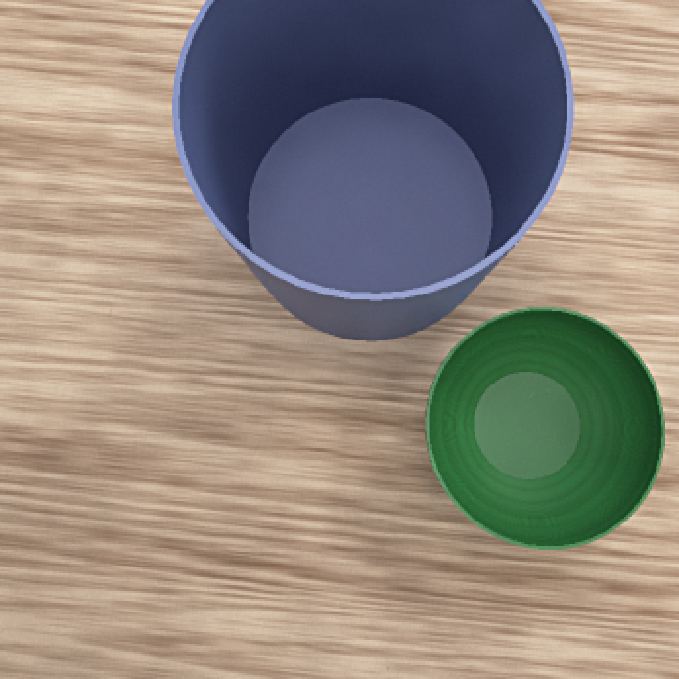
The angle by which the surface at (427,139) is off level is 0 deg.
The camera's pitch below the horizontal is 85 deg.
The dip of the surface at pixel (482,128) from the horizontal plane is 89 deg.
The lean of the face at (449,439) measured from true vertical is 41 deg.
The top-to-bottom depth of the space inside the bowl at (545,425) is 43 mm.
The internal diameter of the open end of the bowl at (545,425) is 96 mm.
